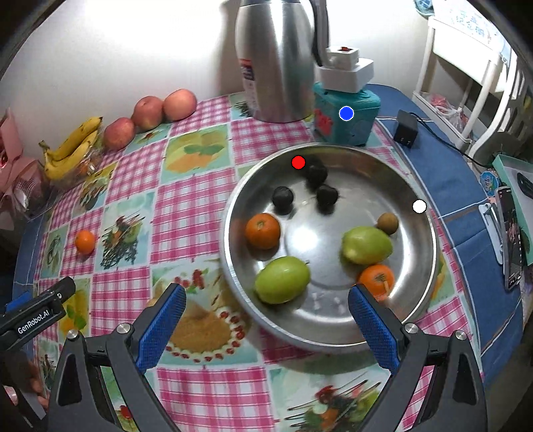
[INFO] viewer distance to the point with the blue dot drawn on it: 212 millimetres
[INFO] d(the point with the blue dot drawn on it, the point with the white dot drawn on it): 144 millimetres
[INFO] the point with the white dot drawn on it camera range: 188 millimetres
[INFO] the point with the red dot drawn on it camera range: 244 millimetres
